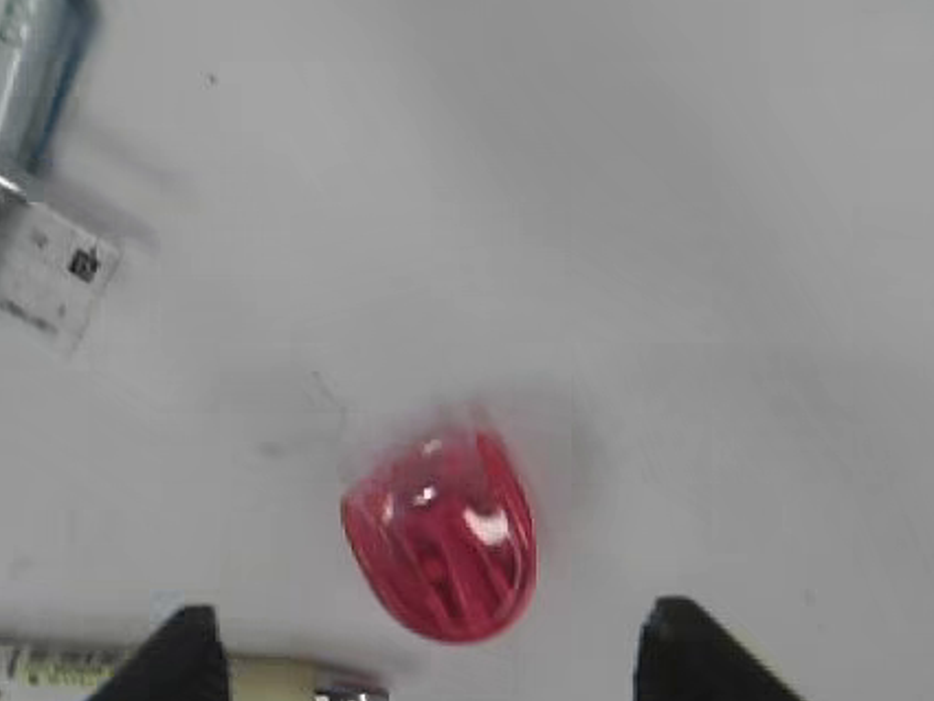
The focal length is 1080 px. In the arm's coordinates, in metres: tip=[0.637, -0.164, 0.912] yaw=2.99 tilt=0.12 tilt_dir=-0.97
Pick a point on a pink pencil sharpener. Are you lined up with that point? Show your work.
Pink pencil sharpener: at (440, 532)
Where the gripper would land: (457, 345)
Error right in the picture ≈ -0.002 m
Error up in the picture ≈ -0.036 m
Picture right, in the arm's axes = (cos(yaw), sin(yaw)) = (cos(2.99), sin(2.99)) = (-0.989, 0.151)
Picture up, in the arm's axes = (-sin(yaw), cos(yaw)) = (-0.151, -0.989)
Move = error right × picture right + error up × picture up = -0.002 × (-0.989, 0.151) + (-0.036) × (-0.151, -0.989) = (0.007, 0.035) m
Goal = tip + move = (0.637, -0.164) + (0.007, 0.035) = (0.644, -0.129) m
Length of the move = √(0.007² + 0.035²) = 0.036 m
Lined up (within 0.02 m)? 0.036 ≥ 0.02, so no
